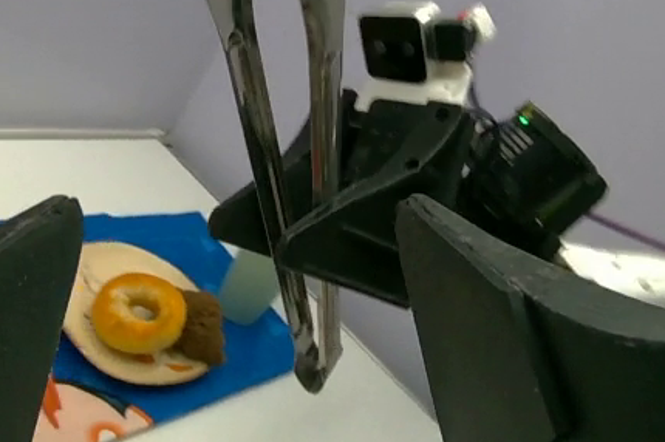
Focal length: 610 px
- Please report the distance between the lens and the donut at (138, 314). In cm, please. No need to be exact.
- around 61 cm
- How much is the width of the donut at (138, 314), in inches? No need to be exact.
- around 4 in
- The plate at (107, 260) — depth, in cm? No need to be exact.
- around 68 cm
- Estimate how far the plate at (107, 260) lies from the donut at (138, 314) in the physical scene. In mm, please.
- around 99 mm
